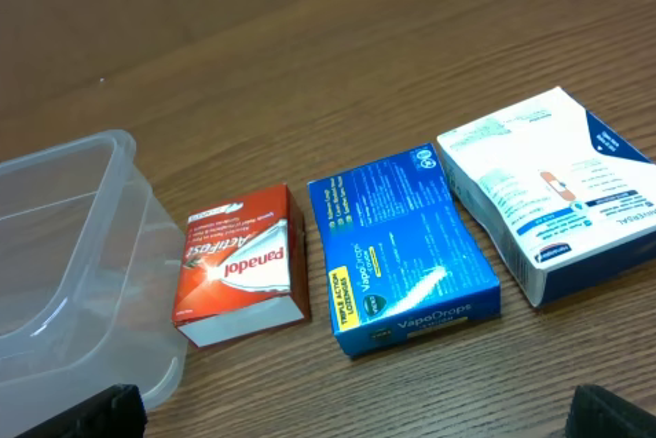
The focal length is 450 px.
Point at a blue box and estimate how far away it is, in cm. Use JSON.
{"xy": [398, 248], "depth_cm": 22.8}
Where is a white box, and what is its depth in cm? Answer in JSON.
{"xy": [567, 186], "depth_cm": 21.4}
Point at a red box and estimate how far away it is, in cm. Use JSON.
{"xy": [241, 265], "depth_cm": 25.6}
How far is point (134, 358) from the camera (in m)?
0.219
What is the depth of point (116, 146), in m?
0.234
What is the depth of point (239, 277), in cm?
25.1
